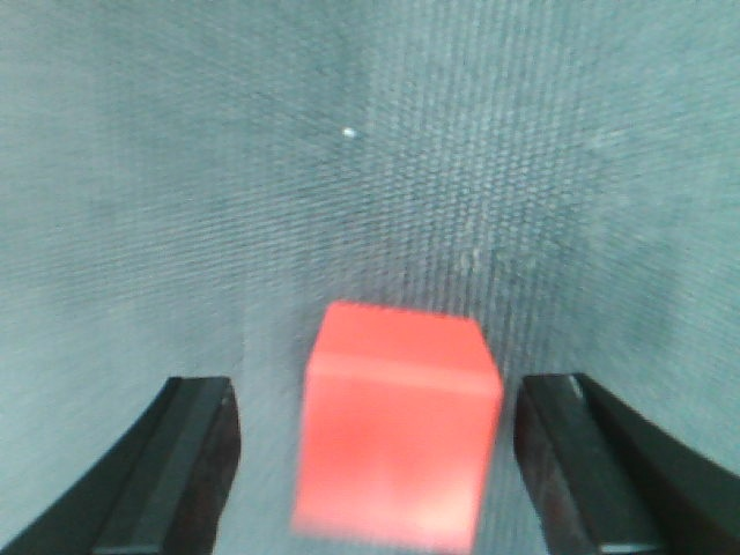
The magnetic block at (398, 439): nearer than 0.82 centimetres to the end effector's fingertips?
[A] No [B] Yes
A
